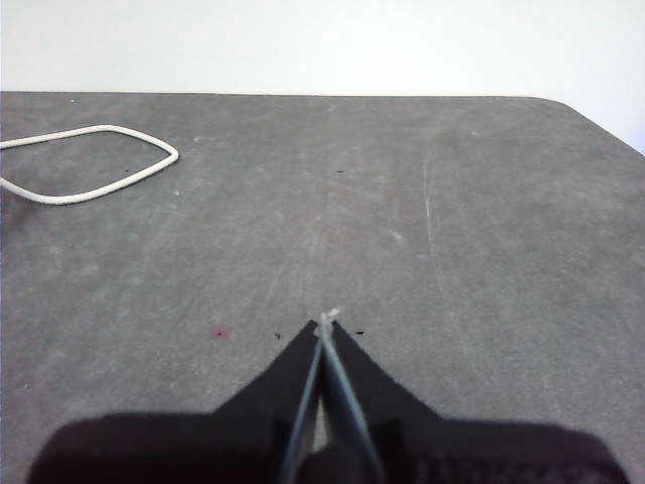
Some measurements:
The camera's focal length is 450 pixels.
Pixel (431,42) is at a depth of 0.687 m.
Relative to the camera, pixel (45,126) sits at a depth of 0.570 m.
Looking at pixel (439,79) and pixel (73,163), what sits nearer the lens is pixel (73,163).
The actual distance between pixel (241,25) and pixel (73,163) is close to 0.323 m.
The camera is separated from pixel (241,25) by 0.660 m.
